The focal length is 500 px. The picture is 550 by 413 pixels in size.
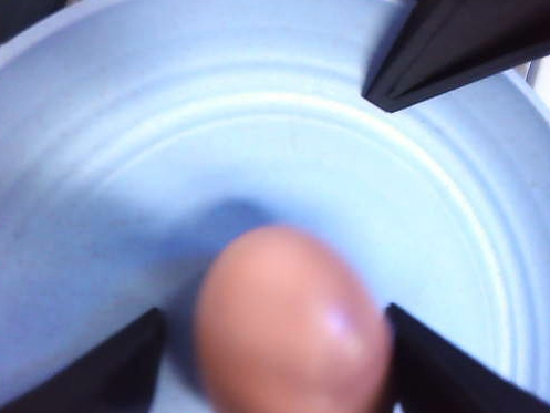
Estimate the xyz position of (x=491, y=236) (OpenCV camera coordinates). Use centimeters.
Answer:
(6.5, 0.9, 15.0)

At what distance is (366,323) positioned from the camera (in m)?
0.115

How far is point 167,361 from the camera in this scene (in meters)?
0.135

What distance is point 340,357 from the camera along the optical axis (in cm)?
10.9

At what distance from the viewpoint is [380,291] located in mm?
149

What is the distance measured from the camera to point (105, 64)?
11.3 cm

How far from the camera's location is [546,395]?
143 mm

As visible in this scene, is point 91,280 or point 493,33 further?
point 91,280

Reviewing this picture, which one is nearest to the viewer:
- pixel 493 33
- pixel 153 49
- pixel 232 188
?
pixel 493 33

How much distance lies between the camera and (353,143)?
0.148 meters

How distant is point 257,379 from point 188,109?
69 mm

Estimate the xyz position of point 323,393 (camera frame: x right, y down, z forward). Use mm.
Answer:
(10, 40, 107)

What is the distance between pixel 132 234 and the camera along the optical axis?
0.432ft

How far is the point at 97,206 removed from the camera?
12.7 centimetres

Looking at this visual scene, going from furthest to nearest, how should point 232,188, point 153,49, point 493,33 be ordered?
point 232,188 → point 153,49 → point 493,33

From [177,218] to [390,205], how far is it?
0.206 ft

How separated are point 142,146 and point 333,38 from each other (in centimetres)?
5.6

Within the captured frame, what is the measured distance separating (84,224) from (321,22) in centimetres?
7.7

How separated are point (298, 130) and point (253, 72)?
2.1 cm

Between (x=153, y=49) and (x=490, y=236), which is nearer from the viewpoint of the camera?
(x=153, y=49)

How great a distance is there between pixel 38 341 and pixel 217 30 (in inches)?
3.32

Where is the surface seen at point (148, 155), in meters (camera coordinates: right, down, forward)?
(-0.033, -0.013, 0.131)

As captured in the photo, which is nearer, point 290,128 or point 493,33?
point 493,33
